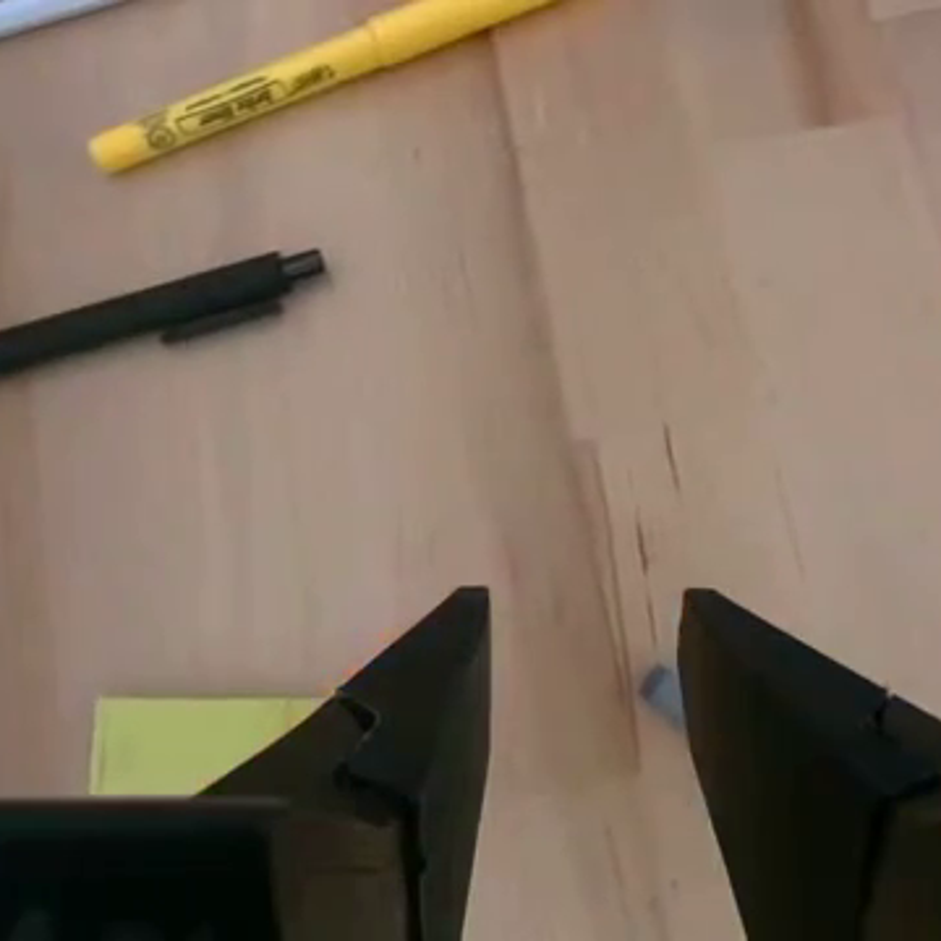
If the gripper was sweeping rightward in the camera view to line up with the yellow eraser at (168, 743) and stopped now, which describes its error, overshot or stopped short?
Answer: overshot
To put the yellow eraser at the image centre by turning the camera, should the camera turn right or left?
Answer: left
